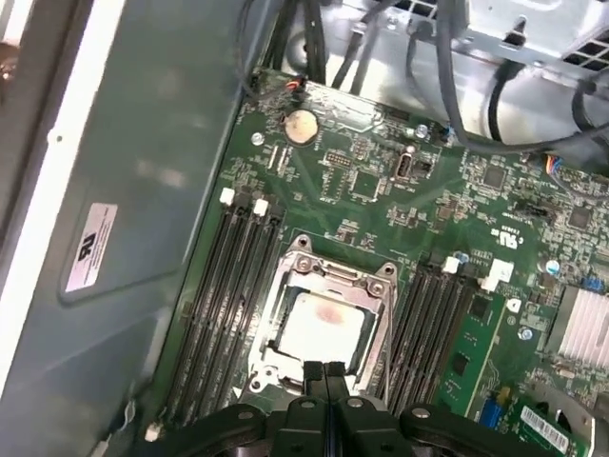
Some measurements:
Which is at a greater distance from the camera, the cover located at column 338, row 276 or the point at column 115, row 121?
The cover located at column 338, row 276.
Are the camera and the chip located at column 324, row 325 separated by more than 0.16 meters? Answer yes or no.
Yes.
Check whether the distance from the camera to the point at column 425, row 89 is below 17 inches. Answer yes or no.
Yes.
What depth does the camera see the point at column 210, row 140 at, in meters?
0.207 meters.
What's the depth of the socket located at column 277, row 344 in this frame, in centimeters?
23.1 centimeters.
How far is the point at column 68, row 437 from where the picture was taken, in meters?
0.156 meters.
